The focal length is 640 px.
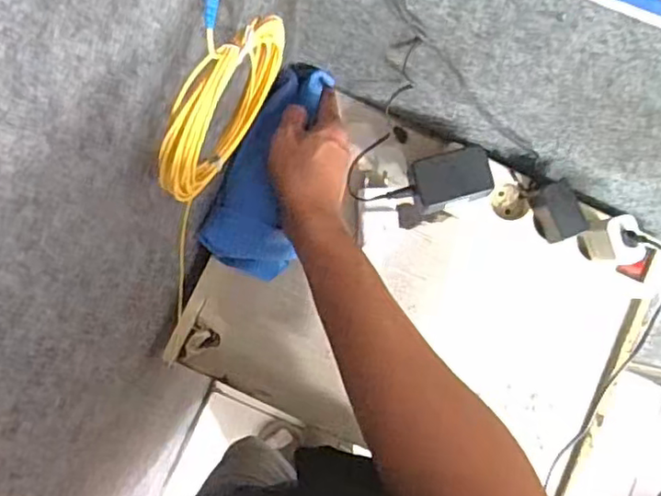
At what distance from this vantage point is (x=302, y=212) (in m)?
0.500

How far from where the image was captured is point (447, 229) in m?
0.619

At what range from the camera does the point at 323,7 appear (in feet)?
1.560

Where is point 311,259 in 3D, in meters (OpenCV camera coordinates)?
(-0.015, 0.009, 0.494)

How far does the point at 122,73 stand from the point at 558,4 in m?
0.237

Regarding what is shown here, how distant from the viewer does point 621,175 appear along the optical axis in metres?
0.533

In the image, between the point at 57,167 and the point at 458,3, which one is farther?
the point at 458,3

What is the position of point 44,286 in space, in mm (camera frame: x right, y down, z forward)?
(-128, 17, 292)

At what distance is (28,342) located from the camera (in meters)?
0.304

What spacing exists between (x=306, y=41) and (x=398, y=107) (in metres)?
0.106

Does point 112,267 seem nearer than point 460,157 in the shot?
Yes

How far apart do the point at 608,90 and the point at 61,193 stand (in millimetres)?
336

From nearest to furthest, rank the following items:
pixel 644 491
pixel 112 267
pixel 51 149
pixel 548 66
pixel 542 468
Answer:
pixel 51 149 → pixel 112 267 → pixel 548 66 → pixel 542 468 → pixel 644 491

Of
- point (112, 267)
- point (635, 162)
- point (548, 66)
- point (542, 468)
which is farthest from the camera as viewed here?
point (542, 468)

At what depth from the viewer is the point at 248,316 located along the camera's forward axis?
0.603 m

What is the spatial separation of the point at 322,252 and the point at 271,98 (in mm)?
171

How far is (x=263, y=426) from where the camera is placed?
1.423m

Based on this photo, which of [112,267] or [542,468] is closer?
[112,267]

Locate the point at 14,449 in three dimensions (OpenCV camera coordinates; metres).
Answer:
(-0.171, 0.109, 0.349)

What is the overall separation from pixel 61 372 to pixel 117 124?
16.1 cm

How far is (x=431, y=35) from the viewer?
17.47 inches

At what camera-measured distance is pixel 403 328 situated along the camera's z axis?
45.4 centimetres

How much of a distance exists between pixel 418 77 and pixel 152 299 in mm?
273
